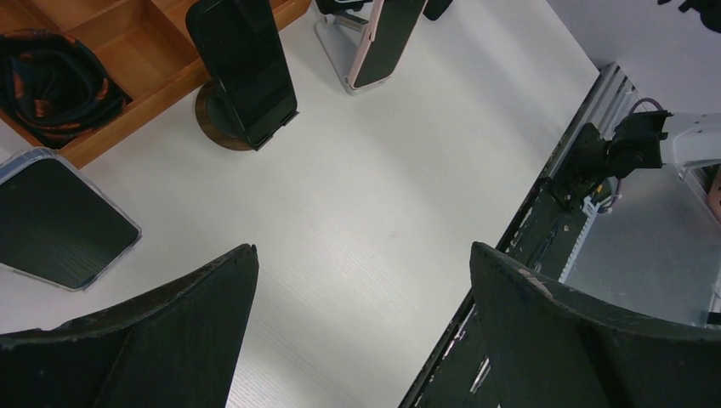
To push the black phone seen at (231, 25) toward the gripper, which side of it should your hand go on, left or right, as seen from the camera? left
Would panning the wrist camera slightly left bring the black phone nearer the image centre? yes
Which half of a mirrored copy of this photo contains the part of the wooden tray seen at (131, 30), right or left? right
